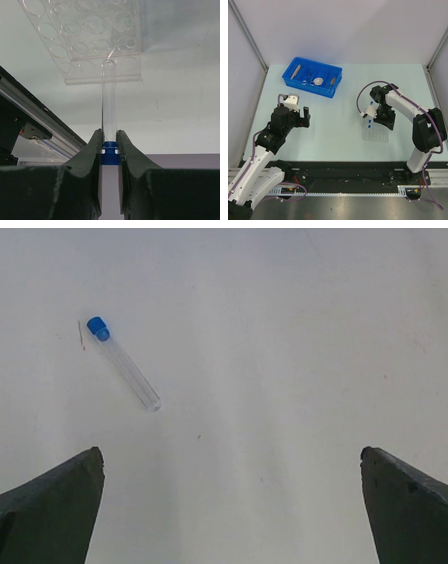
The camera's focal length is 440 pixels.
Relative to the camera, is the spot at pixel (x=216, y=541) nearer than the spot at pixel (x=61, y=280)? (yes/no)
Yes.

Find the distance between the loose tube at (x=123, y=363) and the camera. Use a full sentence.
The loose tube at (x=123, y=363) has a depth from the camera of 345 mm.

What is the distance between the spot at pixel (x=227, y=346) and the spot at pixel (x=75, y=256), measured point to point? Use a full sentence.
In the real scene, the spot at pixel (x=227, y=346) and the spot at pixel (x=75, y=256) are separated by 147 mm, point to point.

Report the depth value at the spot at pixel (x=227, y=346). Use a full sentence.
Along the camera's viewing axis, the spot at pixel (x=227, y=346) is 348 mm out.

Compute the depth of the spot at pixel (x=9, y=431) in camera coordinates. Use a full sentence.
The spot at pixel (x=9, y=431) is at a depth of 331 mm.

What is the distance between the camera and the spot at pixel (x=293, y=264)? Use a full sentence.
Looking through the camera, the spot at pixel (x=293, y=264) is about 367 mm away.

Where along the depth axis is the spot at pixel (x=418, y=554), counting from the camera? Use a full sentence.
The range from the camera to the spot at pixel (x=418, y=554) is 102 mm.

